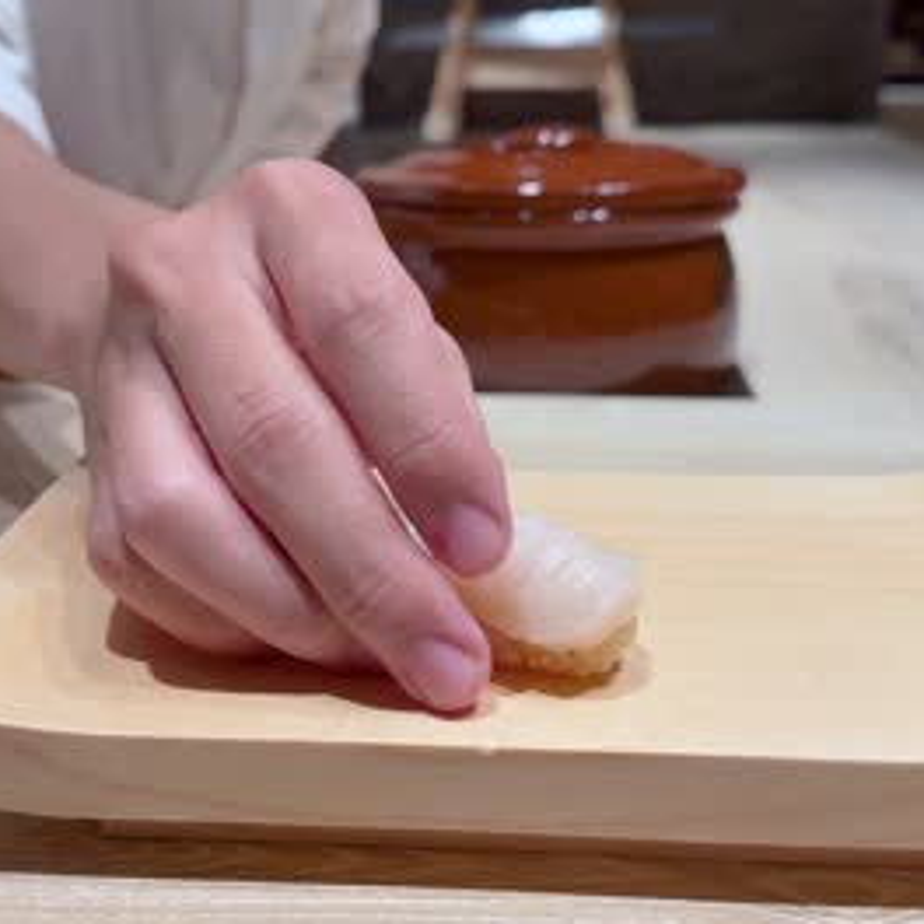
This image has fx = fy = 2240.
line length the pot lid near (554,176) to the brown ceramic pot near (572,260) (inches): 1.7
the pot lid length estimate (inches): 7.6
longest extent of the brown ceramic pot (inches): 7.9
